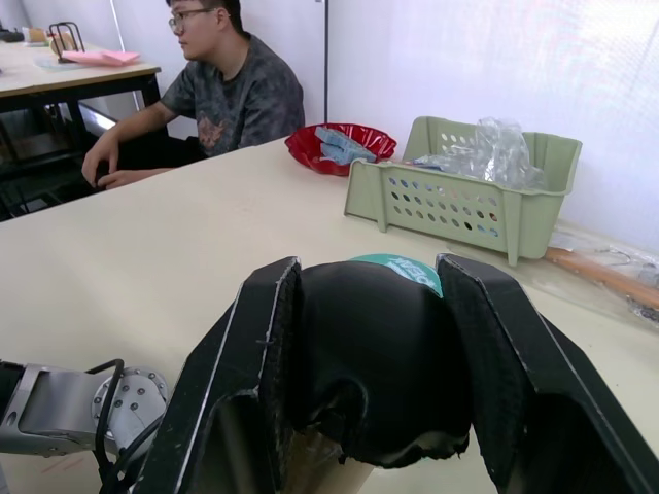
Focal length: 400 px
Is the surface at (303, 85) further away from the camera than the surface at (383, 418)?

Yep

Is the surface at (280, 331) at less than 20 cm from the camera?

Yep

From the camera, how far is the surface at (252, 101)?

118.7 cm

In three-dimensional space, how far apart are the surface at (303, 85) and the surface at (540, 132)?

72.1 cm

